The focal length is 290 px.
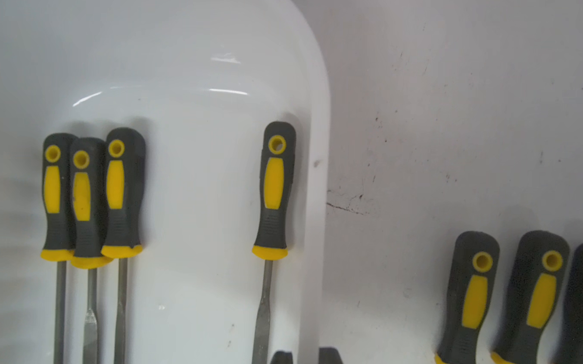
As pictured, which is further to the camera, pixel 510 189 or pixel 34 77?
pixel 510 189

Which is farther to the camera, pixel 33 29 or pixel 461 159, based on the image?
pixel 461 159

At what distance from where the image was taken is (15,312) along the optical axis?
0.131 metres

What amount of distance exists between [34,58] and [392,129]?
169 mm

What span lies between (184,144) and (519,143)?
0.170 metres

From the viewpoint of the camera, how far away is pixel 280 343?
0.466ft

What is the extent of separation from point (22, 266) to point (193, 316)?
85mm

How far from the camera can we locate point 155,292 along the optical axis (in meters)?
0.146

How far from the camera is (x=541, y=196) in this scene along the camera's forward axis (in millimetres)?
148

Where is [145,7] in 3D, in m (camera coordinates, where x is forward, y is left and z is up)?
(0.110, 0.055, 0.062)

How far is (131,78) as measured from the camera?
0.142 m

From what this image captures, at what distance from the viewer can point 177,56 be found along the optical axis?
133 millimetres

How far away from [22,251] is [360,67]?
19.1 centimetres

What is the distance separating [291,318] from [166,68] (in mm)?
129

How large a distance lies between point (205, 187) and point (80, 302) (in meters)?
0.087

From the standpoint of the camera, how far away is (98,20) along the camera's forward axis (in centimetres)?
11.6

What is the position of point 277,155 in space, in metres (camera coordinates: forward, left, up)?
(0.132, 0.006, 0.011)

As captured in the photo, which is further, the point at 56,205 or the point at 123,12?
the point at 56,205

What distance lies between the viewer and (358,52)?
15.9cm

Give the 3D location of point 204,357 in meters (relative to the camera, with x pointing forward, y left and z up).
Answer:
(0.143, 0.045, -0.084)

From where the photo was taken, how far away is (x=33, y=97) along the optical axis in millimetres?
131
